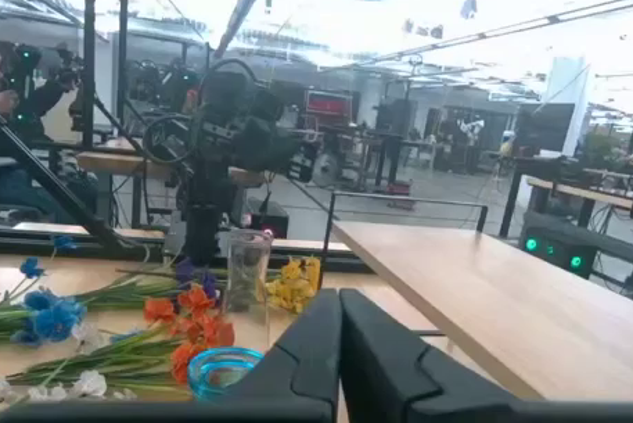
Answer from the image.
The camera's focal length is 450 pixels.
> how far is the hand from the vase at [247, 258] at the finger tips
It's 0.408 m.
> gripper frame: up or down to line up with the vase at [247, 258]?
Move down.
